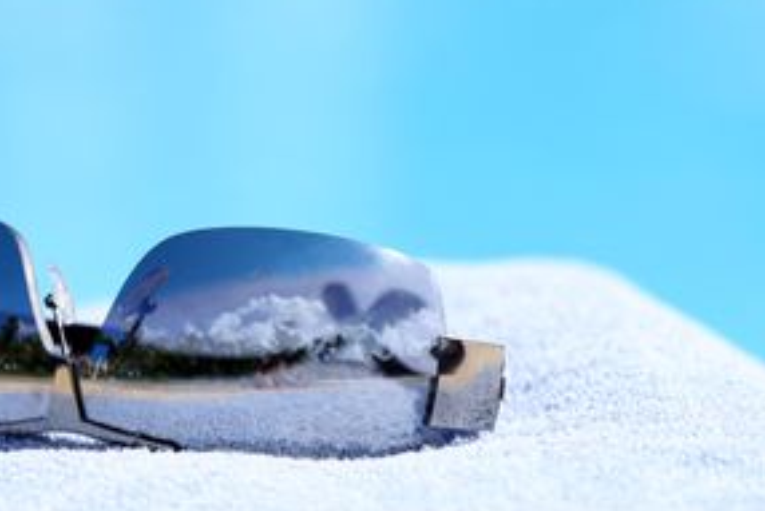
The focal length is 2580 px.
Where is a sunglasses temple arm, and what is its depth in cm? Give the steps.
Pixel: (466, 386)
Edges: (456, 429), (477, 343)
Apparent size = √((477 − 456)² + (429 − 343)²) = 89 px
Real size ≈ 1.7 cm
Distance = focal length × real size / apparent size = 2580 × 1.7 / 89 = 49.3 cm
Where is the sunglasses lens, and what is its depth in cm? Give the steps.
Pixel: (268, 343)
Edges: (89, 351), (440, 338)
Apparent size = √((440 − 89)² + (351 − 338)²) = 351 px
Real size ≈ 6.7 cm
Distance = focal length × real size / apparent size = 2580 × 6.7 / 351 = 49.2 cm
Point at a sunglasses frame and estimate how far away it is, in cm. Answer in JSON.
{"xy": [65, 391], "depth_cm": 50.2}
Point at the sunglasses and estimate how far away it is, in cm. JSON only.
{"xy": [180, 346], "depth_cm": 49.4}
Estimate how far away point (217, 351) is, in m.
0.493
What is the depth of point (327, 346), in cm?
48.9
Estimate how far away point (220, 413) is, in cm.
49.5
